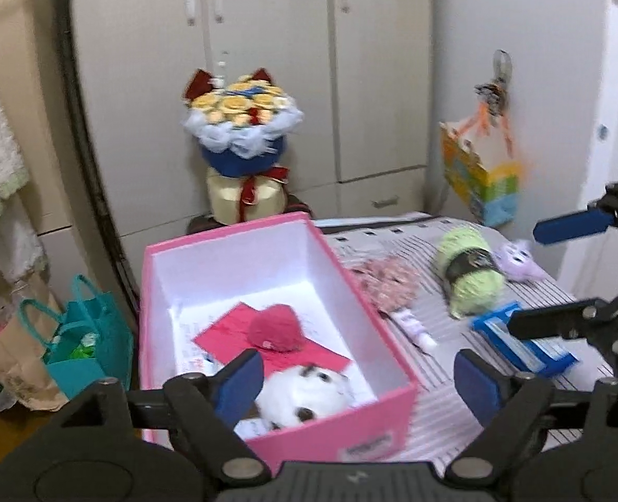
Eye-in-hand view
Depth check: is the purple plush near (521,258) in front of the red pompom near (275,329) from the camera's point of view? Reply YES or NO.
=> NO
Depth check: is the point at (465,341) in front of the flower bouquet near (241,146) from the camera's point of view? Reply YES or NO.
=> YES
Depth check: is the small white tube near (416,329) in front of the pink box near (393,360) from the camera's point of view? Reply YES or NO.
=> NO
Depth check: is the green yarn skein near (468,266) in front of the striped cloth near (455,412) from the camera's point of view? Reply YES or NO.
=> NO
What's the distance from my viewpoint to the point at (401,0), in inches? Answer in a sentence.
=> Along the camera's viewing axis, the point at (401,0) is 39.6in out.
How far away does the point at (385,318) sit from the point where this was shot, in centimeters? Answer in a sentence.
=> From the lens, the point at (385,318) is about 49.3cm away.
